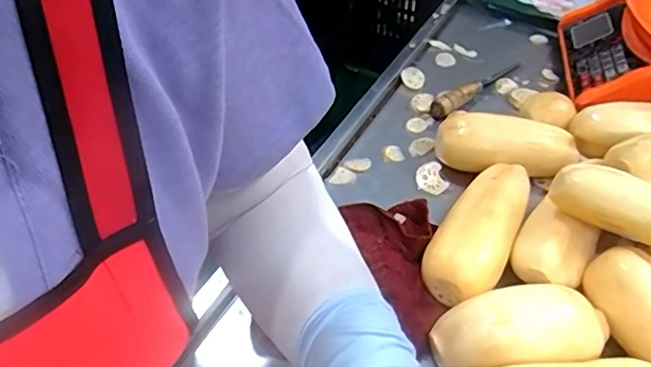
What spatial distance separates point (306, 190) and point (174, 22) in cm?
18.0

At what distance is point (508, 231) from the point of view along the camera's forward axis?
0.557 m

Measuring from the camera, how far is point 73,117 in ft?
0.662

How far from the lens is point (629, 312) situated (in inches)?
18.90

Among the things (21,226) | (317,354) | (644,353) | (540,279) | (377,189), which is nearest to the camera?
(21,226)

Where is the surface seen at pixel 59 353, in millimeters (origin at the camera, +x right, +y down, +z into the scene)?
(-103, 66, 215)

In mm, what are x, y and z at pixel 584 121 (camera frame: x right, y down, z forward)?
(325, -78, 693)

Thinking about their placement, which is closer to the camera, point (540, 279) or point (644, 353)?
point (644, 353)

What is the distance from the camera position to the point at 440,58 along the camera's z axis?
867 mm

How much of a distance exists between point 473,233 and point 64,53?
1.451 feet

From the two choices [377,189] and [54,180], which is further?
[377,189]

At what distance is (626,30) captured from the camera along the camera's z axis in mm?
755

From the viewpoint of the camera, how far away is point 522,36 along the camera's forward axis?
0.941 m

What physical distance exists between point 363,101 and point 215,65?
55.1cm

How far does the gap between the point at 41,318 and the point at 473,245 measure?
1.385ft

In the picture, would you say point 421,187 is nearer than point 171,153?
No

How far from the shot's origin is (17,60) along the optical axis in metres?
0.185

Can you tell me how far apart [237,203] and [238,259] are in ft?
0.126

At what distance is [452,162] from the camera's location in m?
0.684

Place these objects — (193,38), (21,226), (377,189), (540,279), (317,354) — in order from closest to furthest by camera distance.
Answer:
(21,226) < (193,38) < (317,354) < (540,279) < (377,189)

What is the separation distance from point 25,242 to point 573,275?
1.588 feet

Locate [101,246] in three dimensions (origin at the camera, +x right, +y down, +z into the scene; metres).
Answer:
(-0.088, 0.025, 0.219)

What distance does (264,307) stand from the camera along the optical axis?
36.1 centimetres
